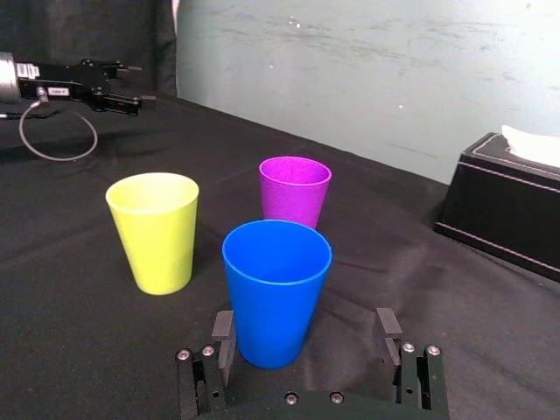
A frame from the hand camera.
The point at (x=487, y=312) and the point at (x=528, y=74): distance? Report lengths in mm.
536 millimetres
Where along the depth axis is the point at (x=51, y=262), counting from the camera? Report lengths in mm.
295 millimetres
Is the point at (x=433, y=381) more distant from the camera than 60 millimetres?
yes
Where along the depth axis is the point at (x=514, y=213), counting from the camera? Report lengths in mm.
333 millimetres
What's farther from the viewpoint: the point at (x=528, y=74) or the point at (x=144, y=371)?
the point at (x=528, y=74)
